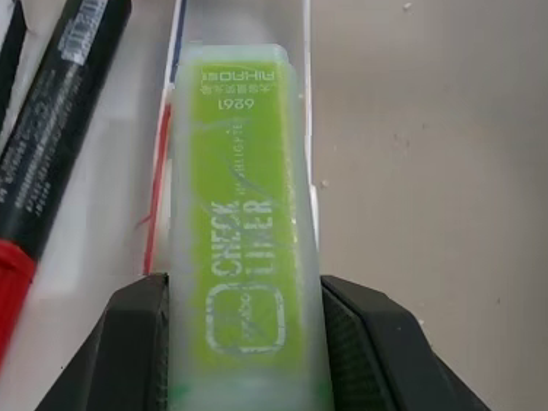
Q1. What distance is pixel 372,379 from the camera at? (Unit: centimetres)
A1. 6.9 centimetres.

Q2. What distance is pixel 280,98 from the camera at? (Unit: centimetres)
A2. 11.0 centimetres.

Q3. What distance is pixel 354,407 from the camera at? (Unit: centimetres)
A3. 7.4 centimetres.

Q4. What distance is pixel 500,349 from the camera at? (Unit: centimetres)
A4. 12.9 centimetres.

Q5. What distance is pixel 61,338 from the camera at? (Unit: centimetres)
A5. 11.6 centimetres.

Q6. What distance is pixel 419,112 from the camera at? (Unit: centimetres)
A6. 15.9 centimetres.

